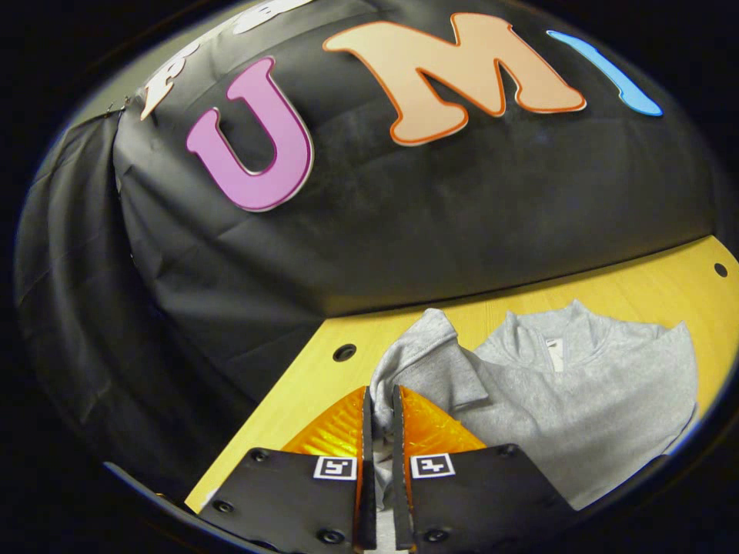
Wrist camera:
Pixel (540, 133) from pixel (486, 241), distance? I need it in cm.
22.8 centimeters
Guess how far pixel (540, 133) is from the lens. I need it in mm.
243 millimeters
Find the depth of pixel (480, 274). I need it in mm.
396 millimeters
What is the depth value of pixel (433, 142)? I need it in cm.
30.6 centimeters
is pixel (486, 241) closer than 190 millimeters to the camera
No
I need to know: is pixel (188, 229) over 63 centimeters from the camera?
No
